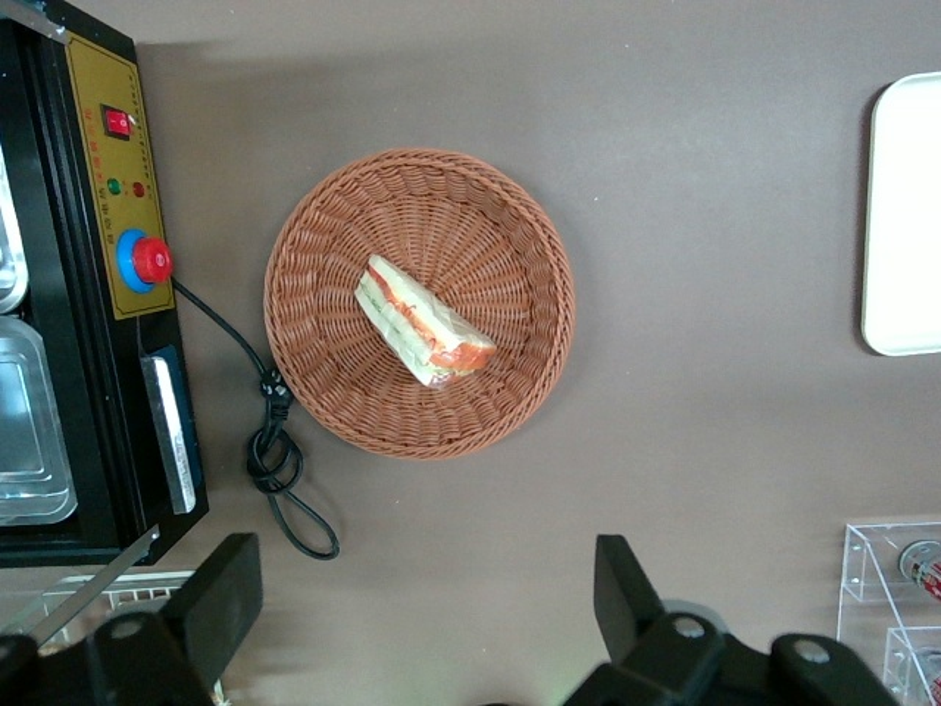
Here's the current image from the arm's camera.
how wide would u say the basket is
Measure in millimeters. 291 millimeters
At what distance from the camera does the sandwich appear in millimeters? 488 millimeters
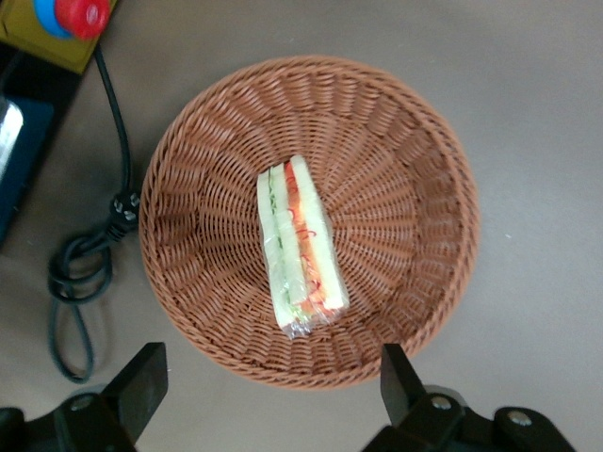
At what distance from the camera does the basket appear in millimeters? 325 millimeters
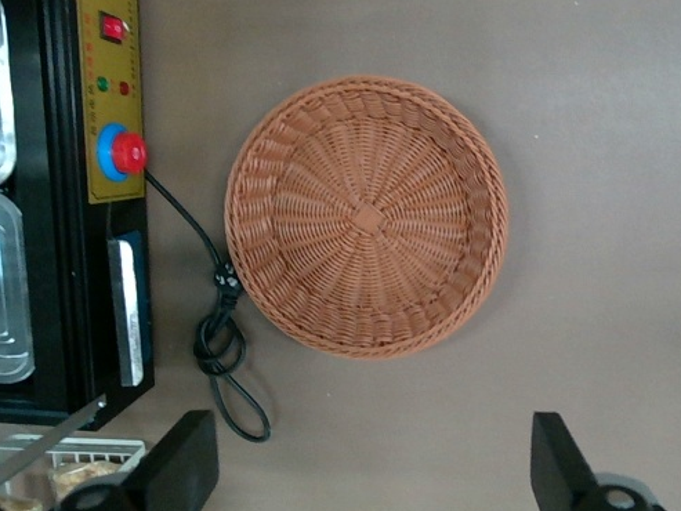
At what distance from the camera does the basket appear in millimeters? 588 millimeters
